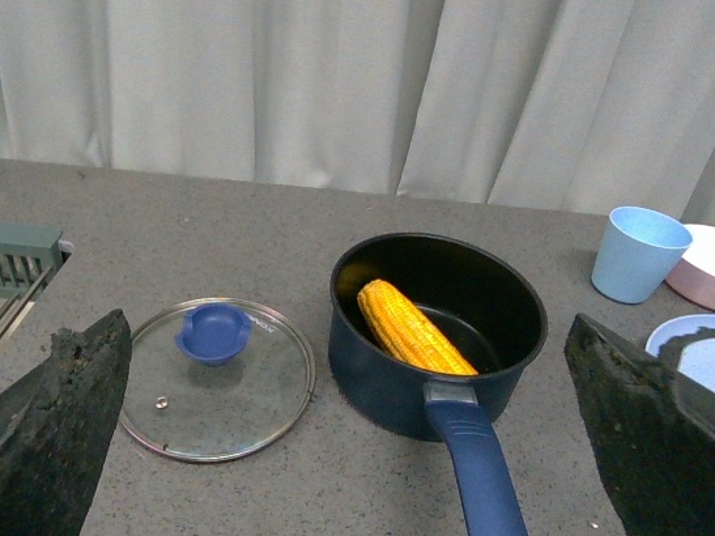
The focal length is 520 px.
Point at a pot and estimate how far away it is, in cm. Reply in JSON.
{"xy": [484, 305], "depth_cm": 47.4}
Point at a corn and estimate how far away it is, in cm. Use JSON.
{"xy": [408, 336], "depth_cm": 40.9}
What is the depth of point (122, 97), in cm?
67.6
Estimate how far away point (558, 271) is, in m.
0.597
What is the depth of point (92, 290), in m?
0.523
